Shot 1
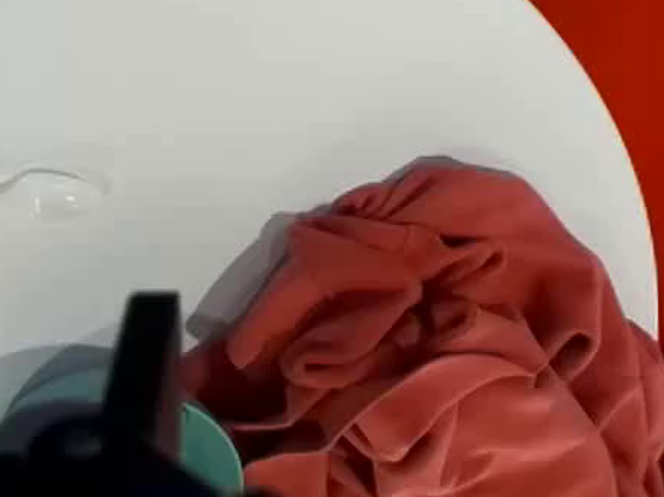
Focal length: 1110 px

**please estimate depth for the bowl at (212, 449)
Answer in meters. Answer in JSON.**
{"answer_m": 0.705}

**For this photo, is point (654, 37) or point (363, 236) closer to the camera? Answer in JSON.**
{"answer": "point (363, 236)"}

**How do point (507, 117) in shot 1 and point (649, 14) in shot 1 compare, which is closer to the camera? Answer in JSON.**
{"answer": "point (507, 117) in shot 1"}

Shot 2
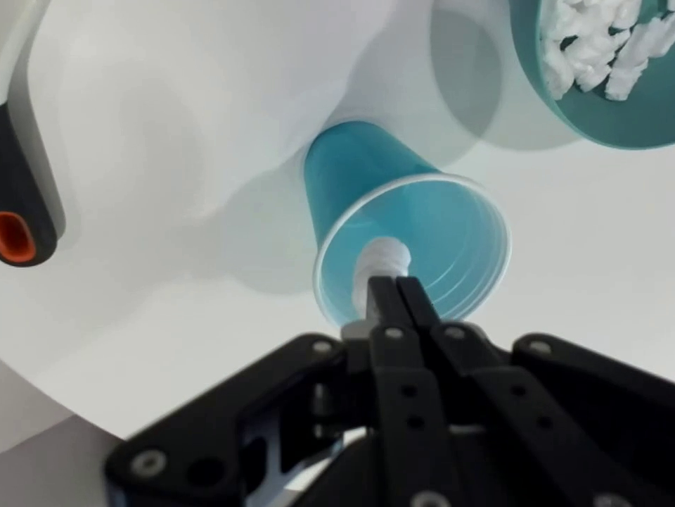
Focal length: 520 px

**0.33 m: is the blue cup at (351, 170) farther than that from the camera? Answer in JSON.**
{"answer": false}

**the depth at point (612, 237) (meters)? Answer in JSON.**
{"answer_m": 0.424}

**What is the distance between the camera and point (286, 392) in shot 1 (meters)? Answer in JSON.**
{"answer_m": 0.710}

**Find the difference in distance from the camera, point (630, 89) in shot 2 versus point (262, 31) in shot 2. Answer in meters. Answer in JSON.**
{"answer_m": 0.055}

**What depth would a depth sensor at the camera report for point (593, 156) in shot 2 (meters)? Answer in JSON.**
{"answer_m": 0.375}

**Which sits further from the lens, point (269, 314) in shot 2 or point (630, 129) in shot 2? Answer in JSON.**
{"answer": "point (269, 314) in shot 2"}

